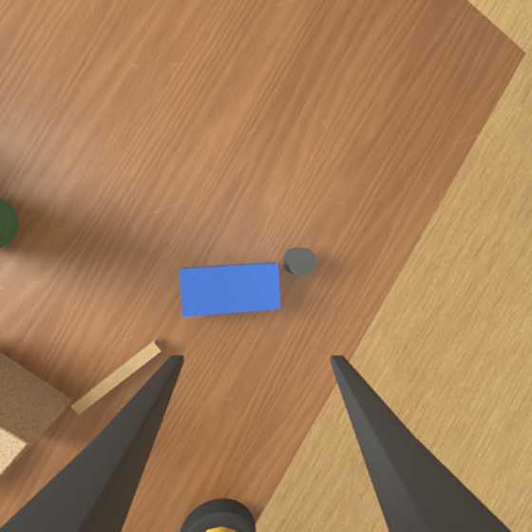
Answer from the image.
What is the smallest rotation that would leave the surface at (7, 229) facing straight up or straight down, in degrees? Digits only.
84

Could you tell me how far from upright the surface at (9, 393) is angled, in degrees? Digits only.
0

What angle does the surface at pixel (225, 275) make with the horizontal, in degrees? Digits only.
0

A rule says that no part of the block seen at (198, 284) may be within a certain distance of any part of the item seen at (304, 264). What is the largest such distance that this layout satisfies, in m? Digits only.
0.011

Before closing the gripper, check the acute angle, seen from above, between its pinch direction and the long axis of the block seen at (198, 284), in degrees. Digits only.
4

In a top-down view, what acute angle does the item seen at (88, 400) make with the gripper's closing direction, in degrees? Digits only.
38

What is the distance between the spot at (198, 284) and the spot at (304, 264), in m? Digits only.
0.113

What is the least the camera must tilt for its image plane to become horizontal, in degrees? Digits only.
9

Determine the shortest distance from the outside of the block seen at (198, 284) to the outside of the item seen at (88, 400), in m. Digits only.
0.044

